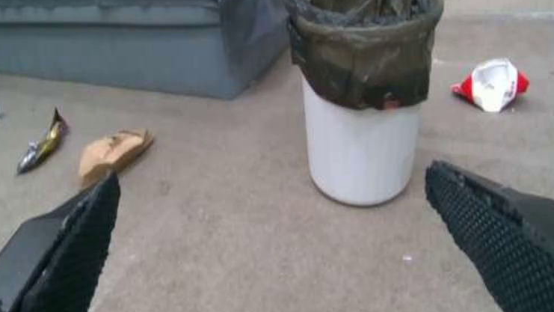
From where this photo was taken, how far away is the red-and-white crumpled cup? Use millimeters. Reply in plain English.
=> Roughly 833 millimeters.
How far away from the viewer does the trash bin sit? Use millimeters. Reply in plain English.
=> About 526 millimeters.
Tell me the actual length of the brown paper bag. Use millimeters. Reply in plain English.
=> I'd say 181 millimeters.
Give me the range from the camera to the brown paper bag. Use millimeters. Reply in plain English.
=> About 814 millimeters.
